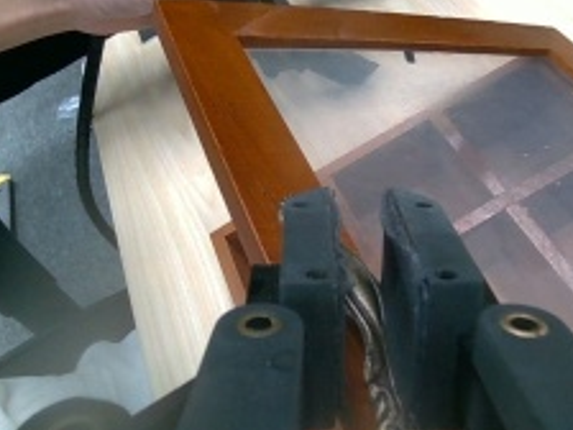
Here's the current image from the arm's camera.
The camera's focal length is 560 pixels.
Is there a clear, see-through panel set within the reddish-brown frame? Yes, a see-through panel is set within the frame.
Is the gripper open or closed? Partly open
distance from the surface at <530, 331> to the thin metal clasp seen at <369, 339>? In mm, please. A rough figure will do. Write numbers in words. Forty-three millimetres
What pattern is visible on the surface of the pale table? The pale table shows a light wood-grain pattern.
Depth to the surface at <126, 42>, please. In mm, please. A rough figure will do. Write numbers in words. Five hundred ten millimetres
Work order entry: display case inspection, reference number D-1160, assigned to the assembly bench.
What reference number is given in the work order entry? D-1160
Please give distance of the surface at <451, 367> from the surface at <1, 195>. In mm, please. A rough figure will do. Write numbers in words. One thousand seven hundred ninety-seven millimetres
